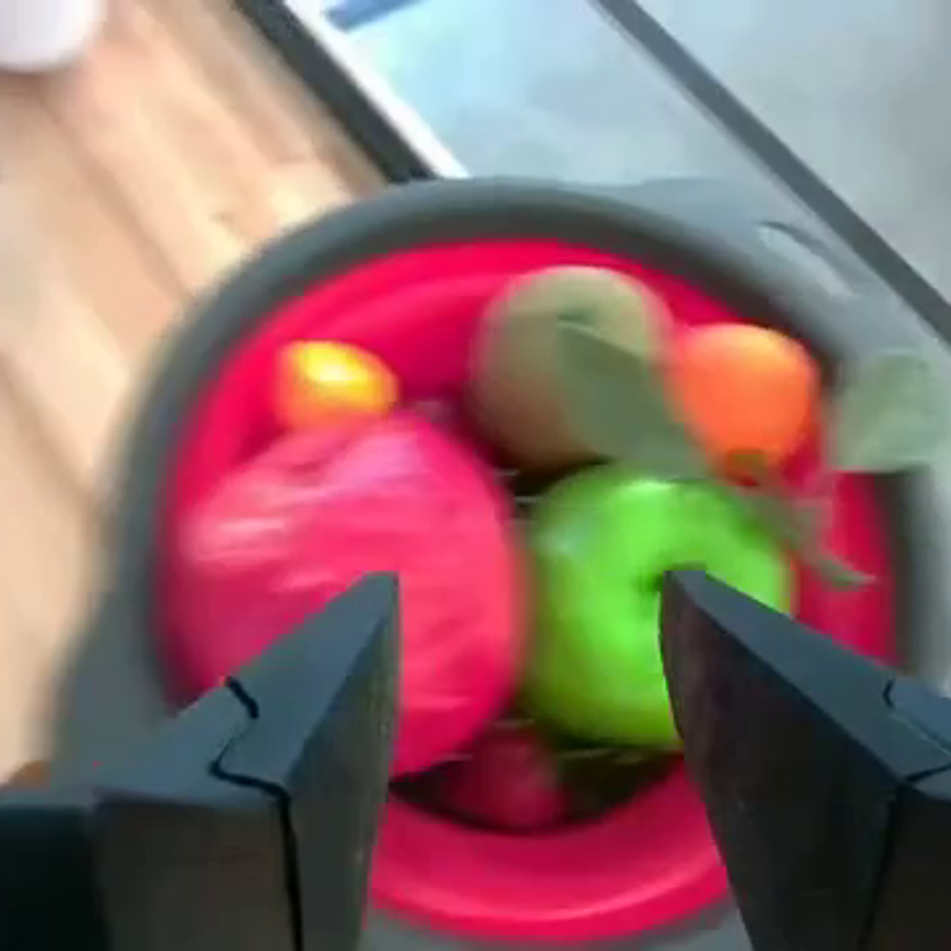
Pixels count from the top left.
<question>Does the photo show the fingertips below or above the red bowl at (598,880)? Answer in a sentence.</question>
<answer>The fingertips appear above the red bowl at (598,880) in the photo.</answer>
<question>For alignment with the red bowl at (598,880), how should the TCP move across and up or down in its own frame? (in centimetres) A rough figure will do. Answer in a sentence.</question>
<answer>Move 2cm to the right and 10cm down.</answer>
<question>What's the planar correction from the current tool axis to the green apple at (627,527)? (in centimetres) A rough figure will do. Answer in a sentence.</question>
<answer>Go 3cm to the right and 3cm down.</answer>
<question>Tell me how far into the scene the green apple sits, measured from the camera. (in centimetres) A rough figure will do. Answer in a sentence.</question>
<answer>It's roughly 21cm from the lens.</answer>
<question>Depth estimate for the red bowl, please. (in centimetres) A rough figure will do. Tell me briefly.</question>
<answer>Around 20cm.</answer>
